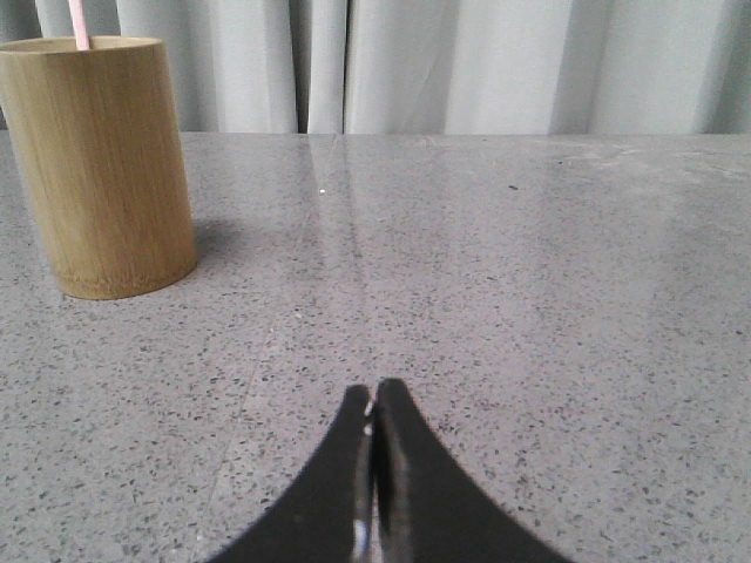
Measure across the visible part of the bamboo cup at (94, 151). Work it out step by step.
Physical size ≈ 12.5 cm
Opposite edges: (78, 51), (117, 297)
Size in the image = √((117 − 78)² + (297 − 51)²) = 249 px
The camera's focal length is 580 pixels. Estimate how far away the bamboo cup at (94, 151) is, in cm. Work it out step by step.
Depth = focal length × physical size / size in the image = 580 × 12.5 / 249 = 29.1 cm
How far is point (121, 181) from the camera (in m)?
0.293
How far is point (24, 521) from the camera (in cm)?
18.9
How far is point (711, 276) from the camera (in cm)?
34.4
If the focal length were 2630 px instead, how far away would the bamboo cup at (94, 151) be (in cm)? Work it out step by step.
Depth = focal length × physical size / size in the image = 2630 × 12.5 / 249 = 132.0 cm
